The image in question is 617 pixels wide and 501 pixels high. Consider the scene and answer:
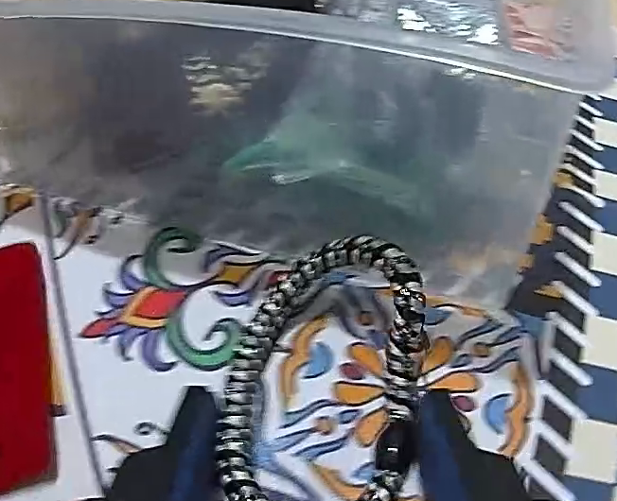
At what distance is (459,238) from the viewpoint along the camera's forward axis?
0.125 meters

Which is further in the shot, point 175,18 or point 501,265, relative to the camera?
point 501,265

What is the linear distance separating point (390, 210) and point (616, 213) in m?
0.085

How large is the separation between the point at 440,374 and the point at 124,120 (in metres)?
0.097

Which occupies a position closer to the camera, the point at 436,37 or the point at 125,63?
the point at 436,37

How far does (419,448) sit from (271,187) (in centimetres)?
6.7

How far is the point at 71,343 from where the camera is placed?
14.5 centimetres

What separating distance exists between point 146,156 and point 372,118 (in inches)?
2.56

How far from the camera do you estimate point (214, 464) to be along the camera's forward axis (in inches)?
4.43

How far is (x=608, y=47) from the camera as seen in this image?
8.9 cm

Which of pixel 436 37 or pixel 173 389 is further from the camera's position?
pixel 173 389

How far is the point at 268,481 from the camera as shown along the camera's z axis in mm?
118

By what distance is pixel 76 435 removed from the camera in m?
0.127

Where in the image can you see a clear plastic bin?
(236, 93)

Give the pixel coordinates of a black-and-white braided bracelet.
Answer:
(330,386)

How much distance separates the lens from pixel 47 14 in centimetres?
11.4

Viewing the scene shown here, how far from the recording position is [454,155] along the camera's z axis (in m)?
0.106

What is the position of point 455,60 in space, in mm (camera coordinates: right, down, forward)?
(24, -31, 90)

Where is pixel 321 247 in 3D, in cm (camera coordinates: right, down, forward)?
(0.3, -0.1, 14.7)
